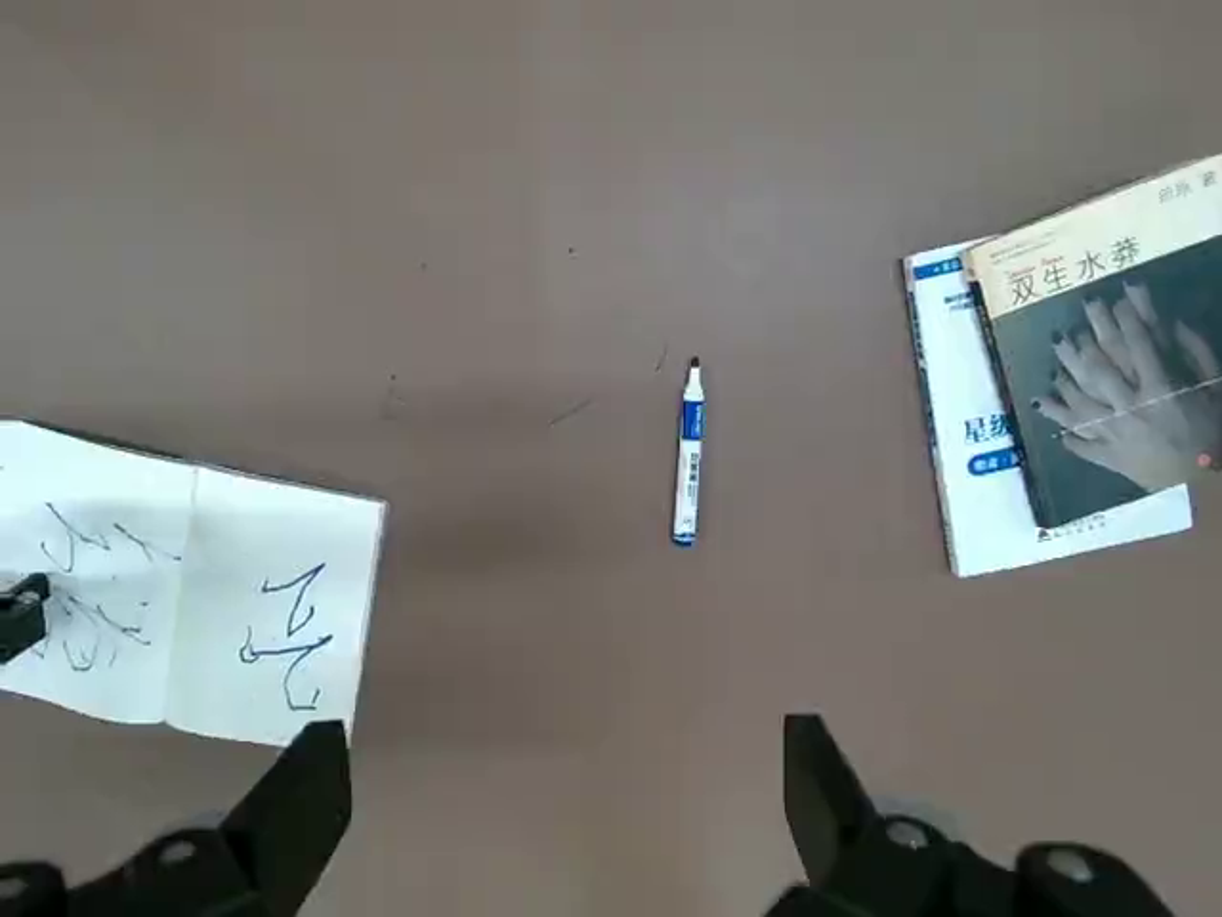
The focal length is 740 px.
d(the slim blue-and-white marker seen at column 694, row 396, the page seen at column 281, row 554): 32.8 centimetres
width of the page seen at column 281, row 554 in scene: 13.9 centimetres
